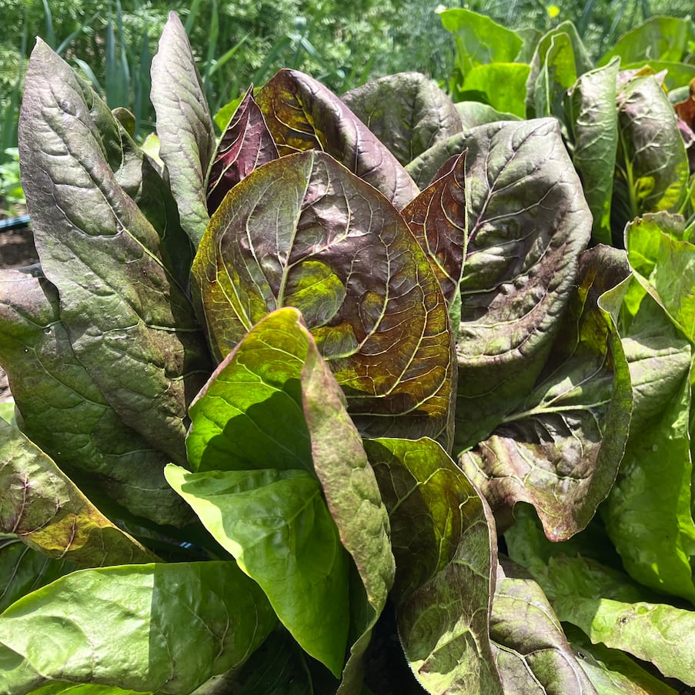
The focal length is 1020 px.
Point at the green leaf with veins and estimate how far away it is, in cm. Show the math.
Pixel: (108, 262)
Opposite edges: (34, 52), (182, 455)
Span in pixels = √((182 − 34)² + (455 − 52)²) = 429 px
Real span ≈ 19.0 cm
Distance from the camera = focal length × real span ÷ span in pixels = 1020 × 19.0 ÷ 429 = 45.2 cm
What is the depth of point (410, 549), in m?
0.457
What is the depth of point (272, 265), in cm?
44.8
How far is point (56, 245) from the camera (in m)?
0.446
